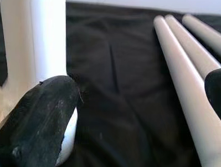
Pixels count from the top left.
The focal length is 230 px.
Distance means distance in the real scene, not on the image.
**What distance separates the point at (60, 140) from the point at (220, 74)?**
66 mm

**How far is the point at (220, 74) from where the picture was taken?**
86 mm

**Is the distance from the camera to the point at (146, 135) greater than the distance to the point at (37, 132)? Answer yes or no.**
yes

